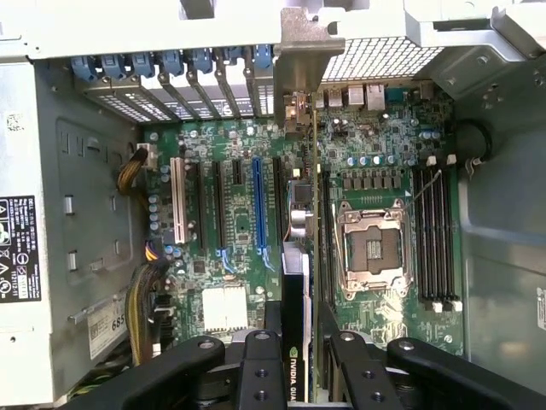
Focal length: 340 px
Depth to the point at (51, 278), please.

Around 209 millimetres.

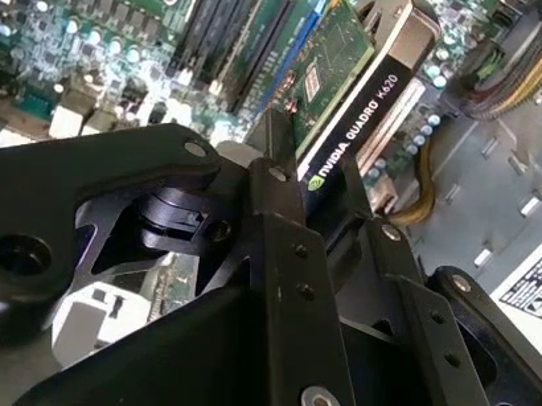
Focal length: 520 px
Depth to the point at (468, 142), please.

Around 338 millimetres.

